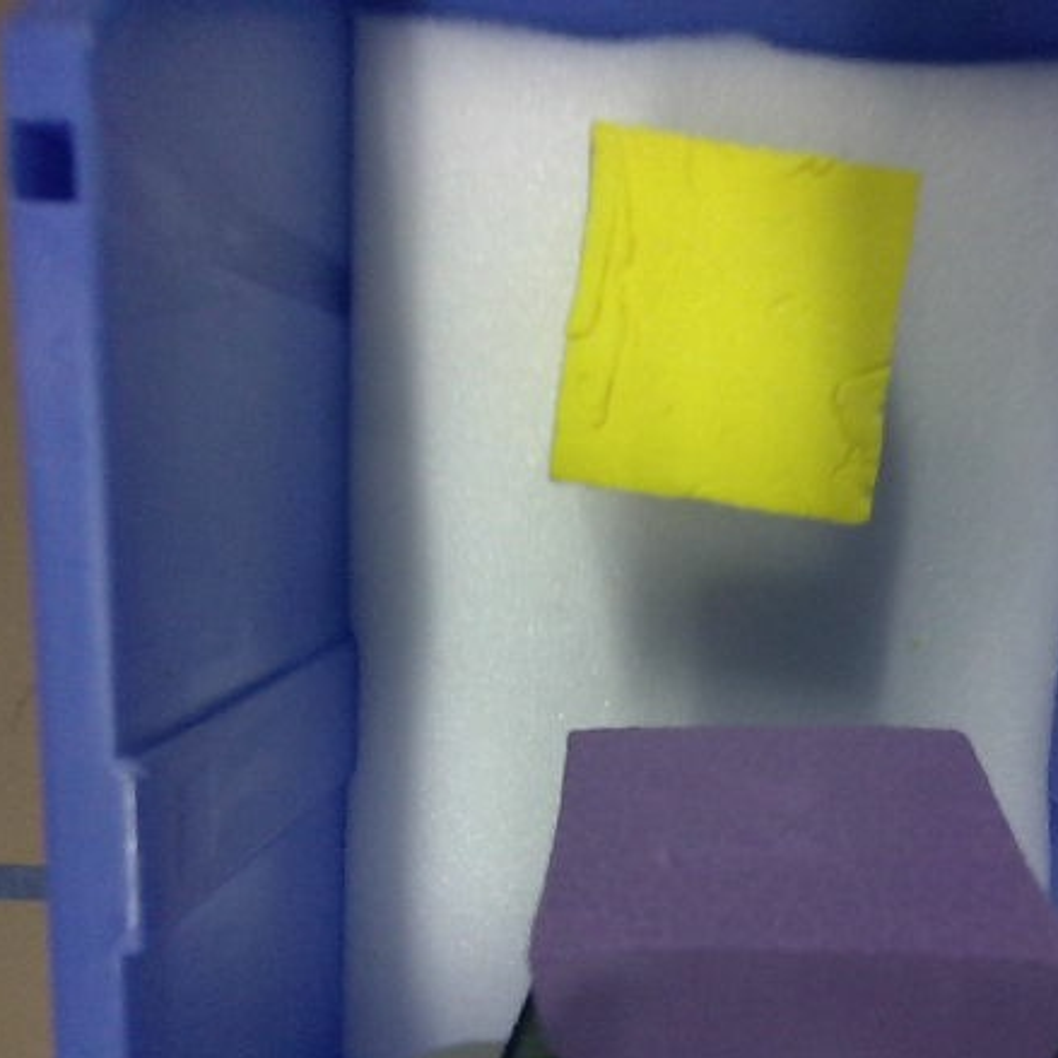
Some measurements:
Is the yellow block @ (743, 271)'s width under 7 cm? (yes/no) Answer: Yes.
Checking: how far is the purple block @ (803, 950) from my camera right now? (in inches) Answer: It's roughly 4.2 in from the lens.
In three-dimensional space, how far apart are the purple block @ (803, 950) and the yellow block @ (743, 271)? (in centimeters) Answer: The distance is about 12.5 cm.
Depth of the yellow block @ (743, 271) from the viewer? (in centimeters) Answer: Around 19.5 cm.
